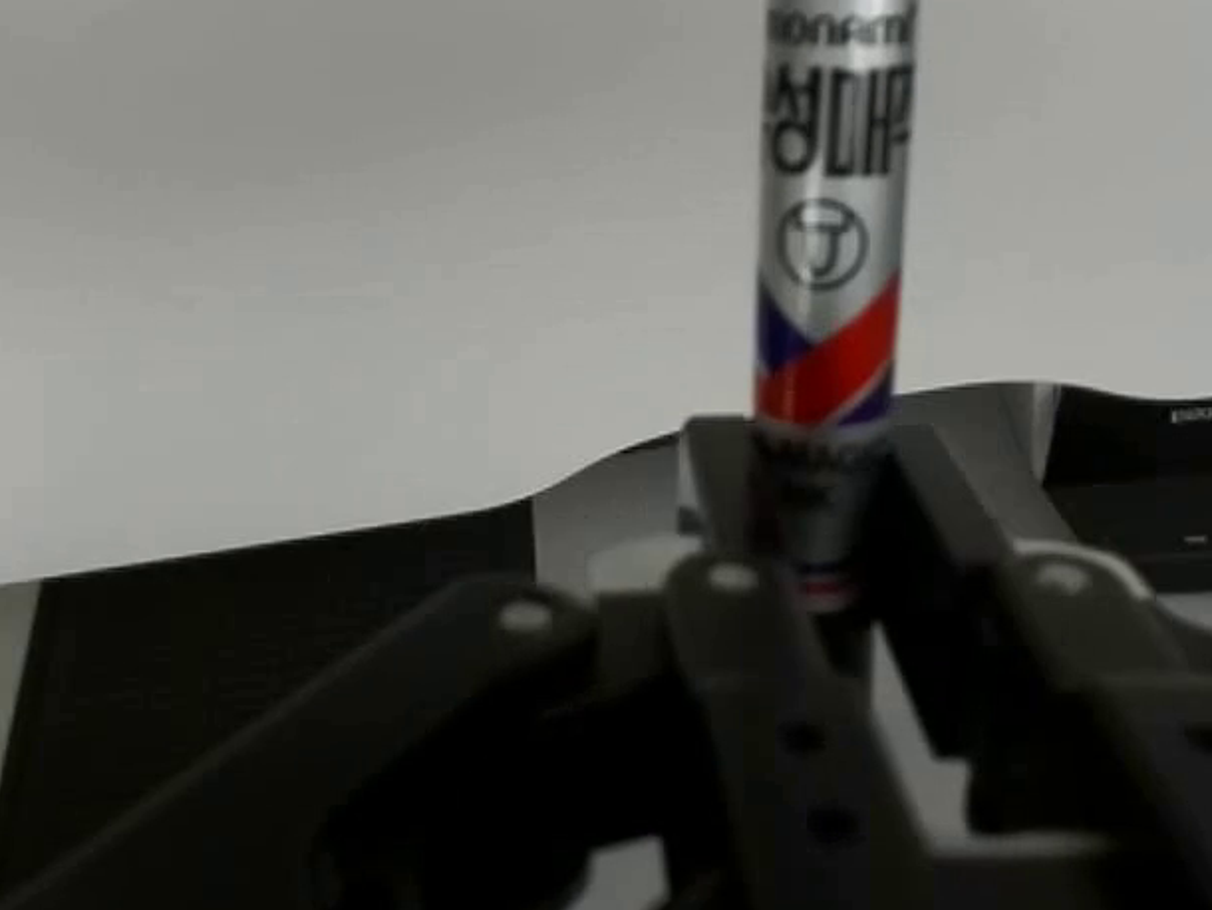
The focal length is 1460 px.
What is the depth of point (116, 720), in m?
0.865
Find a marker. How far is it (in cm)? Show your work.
Pixel: (839, 261)
Opposite edges: (761, 115), (912, 122)
Size in pixels = √((912 - 761)² + (122 - 115)²) = 151 px
Physical size ≈ 1.5 cm
Depth = focal length · physical size / size in pixels = 1460 · 1.5 / 151 = 14.5 cm
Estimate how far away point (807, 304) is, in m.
0.153
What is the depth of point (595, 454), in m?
0.542
